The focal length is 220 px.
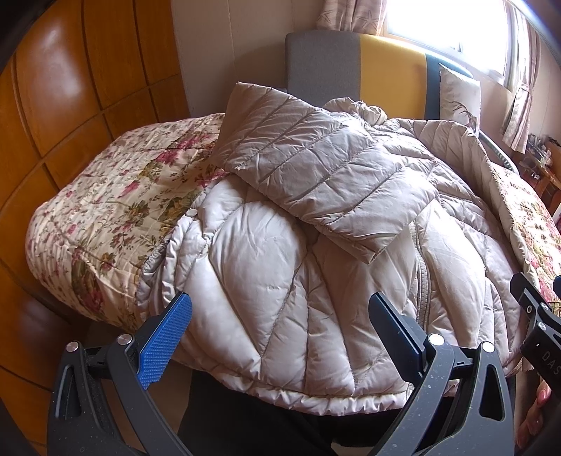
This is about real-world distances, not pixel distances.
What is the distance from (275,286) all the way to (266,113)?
8.89 inches

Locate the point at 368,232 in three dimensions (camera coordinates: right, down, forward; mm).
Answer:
(66, -3, 154)

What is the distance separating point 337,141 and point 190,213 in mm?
179

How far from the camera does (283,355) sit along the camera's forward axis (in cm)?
13.9

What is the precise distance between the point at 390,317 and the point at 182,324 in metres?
0.099

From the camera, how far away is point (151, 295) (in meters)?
0.181

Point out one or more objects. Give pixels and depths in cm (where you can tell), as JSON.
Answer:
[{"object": "wooden wardrobe", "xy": [70, 105]}, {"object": "floral quilt", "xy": [115, 203], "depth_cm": 34.7}]

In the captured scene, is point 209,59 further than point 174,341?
Yes

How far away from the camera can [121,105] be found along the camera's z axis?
2.462 feet

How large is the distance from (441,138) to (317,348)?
47.9 cm

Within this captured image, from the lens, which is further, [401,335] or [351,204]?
[351,204]

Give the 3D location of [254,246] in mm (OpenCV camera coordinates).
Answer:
(-21, 8, 180)

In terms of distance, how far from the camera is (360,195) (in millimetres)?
176

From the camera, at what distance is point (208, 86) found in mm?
1197

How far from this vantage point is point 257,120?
26.3cm

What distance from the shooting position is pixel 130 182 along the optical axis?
392 mm

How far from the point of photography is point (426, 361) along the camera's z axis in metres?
0.057

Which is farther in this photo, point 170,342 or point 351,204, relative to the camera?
point 351,204
